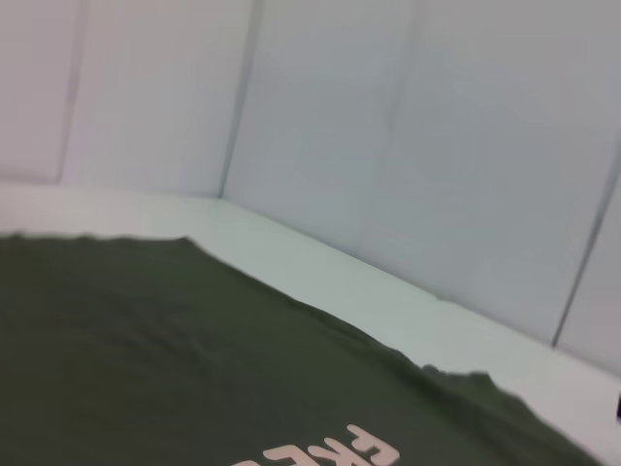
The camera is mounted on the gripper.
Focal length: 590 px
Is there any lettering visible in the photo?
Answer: Yes, there is some pale lettering near the bottom of the photo.
Roughly how much farther back than the surface at column 116, row 284 is the surface at column 443, row 83? Spell it out.
Answer: Thirty-five centimetres
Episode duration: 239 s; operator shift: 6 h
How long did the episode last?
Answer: The episode lasted 239 s.
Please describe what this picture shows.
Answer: A dark green piece of fabric with pale pinkish lettering lies on a white surface, with pale upright panels behind it.
How far away from the viewer does the surface at column 155, row 384 sit? Spell it out.
Answer: Forty-five centimetres
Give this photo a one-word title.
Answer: Fabric
Depth check: is the surface at column 409, row 155 in front of the shirt located at column 194, row 359 from the camera's point of view? Answer yes or no.
Answer: No
